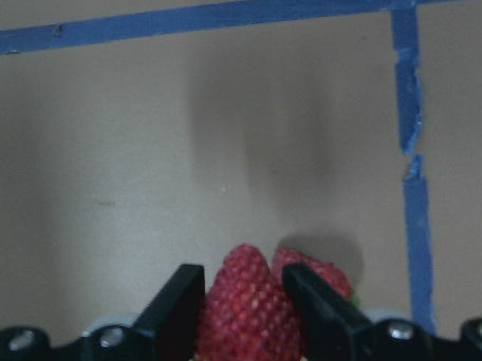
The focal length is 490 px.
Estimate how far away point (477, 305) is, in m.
0.201
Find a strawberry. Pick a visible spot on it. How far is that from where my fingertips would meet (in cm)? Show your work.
Where the fingertips would meet: at (241, 286), depth ≈ 16.0 cm
Strawberry: at (248, 322), depth ≈ 13.3 cm
Forward = object depth − fingertip depth = 13.3 − 16.0 = -2.7 cm
Right of the fingertips ≈ 0.0 cm
Down from the fingertips ≈ 0.0 cm
Total distance = √(forward² + right² + down²) = √((-2.7)² + 0.0² + 0.0²) = 2.7 cm
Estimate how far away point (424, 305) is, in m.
0.203
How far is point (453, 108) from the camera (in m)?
0.195
